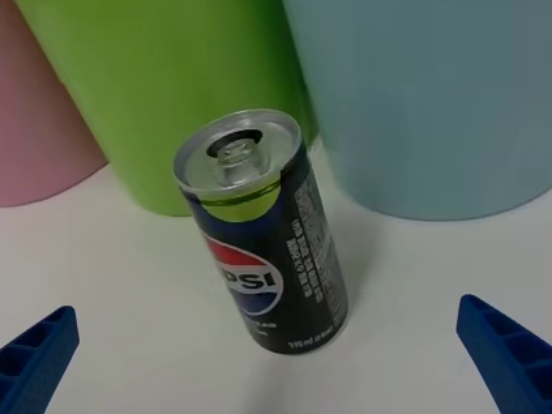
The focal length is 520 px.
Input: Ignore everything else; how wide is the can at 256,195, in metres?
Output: 0.048 metres
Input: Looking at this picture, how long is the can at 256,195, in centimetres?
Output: 11.0 centimetres
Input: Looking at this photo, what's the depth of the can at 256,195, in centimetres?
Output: 18.0 centimetres
